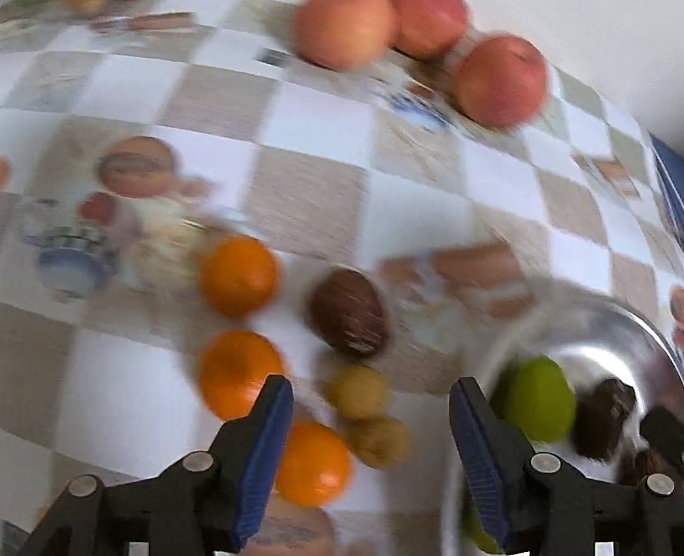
> Check whether pixel (529, 195) lies at a greater depth than the dark brown fruit at (349, 313).
Yes.
> How far off is pixel (344, 417) from whoever took this picture? No need to be exact.
18 centimetres.
> Along the viewing direction, how far away is pixel (79, 108)? No need to be exact.
20 centimetres.
> quick check: pixel (428, 286) or pixel (568, 39) closer to cam?
Pixel (428, 286).
> What is the distance between pixel (568, 39) and the dark brown fruit at (349, 313), measured point to point? No need to be exact.
41 centimetres.
> Guess how far pixel (88, 39) is from the lens. No need to be exact.
23 centimetres.
> What distance is pixel (308, 232) from the camera at? No need to be exact.
21 centimetres.
